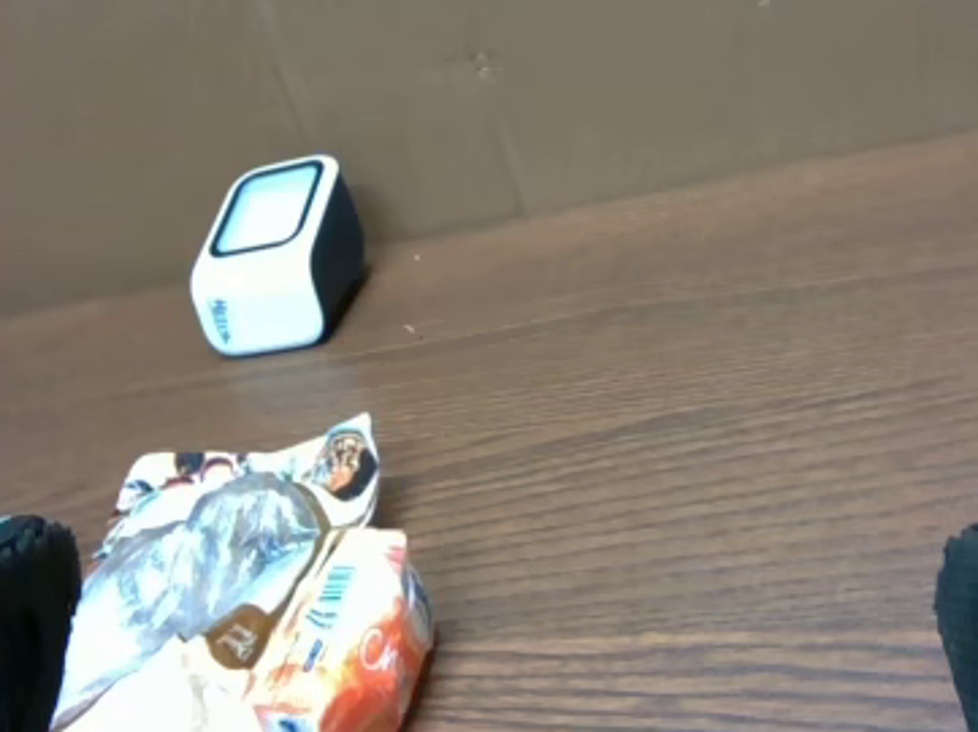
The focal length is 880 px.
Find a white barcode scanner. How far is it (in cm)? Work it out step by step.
Pixel: (280, 264)
Edge pixels: (193, 275), (362, 239)
Apparent size = √((362 − 193)² + (275 − 239)²) = 173 px
Real size ≈ 11.7 cm
Distance = focal length × real size ÷ apparent size = 880 × 11.7 ÷ 173 = 59.5 cm
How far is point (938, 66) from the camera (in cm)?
56.4
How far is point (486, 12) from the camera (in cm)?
60.1
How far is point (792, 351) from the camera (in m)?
0.42
